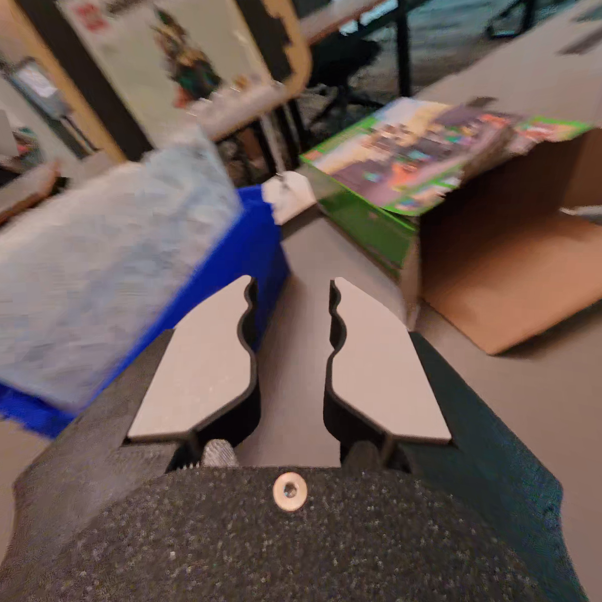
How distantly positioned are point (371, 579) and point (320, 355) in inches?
10.59

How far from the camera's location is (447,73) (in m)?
2.429

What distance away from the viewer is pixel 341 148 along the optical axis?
39.7 cm

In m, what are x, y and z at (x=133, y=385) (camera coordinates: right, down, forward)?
(-0.044, 0.022, 0.071)

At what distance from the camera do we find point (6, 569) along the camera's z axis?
0.043 metres

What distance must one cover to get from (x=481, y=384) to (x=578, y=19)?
96.1 centimetres

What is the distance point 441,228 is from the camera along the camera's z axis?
0.365m

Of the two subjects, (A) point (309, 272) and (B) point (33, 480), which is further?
(A) point (309, 272)

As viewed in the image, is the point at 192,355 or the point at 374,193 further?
the point at 374,193

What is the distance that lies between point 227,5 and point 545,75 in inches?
22.87

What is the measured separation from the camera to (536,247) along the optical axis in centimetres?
30.4

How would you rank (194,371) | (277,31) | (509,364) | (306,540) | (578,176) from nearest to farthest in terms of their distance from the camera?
(306,540), (194,371), (509,364), (578,176), (277,31)

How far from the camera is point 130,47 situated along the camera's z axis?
35.9 centimetres

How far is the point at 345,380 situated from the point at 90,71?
515 mm

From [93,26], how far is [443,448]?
1.827ft

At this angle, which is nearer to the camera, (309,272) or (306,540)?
(306,540)

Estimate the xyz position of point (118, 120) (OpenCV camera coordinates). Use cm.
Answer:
(-25.5, -25.1, 37.9)

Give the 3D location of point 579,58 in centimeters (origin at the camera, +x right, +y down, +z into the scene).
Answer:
(52.6, -46.1, 53.7)

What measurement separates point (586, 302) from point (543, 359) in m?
0.073

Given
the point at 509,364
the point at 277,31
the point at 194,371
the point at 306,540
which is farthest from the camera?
the point at 277,31

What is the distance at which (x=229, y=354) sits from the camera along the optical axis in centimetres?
8.2

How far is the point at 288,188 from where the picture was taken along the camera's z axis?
56.3 centimetres

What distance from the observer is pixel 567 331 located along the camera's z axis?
0.808 ft
